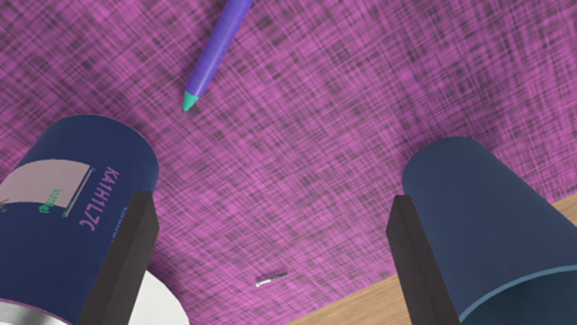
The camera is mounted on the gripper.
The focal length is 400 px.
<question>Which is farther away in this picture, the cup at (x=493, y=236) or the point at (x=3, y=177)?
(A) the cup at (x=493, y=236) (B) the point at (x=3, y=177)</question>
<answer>B</answer>
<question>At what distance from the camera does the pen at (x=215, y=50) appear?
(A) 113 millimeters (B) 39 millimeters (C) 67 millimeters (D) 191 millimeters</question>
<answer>D</answer>
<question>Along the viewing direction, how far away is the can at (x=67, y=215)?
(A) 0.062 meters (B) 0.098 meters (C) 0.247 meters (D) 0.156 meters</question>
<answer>D</answer>
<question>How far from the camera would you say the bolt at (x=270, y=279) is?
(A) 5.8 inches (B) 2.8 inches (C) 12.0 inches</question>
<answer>C</answer>
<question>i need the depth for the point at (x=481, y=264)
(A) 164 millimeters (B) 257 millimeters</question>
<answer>A</answer>
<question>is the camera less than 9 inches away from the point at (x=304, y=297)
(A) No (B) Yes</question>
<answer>A</answer>
